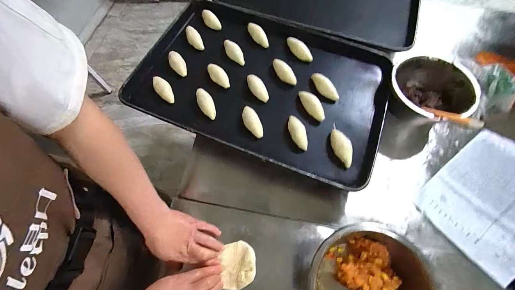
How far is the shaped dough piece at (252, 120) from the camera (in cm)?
53.0
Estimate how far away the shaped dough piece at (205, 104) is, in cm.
53.4
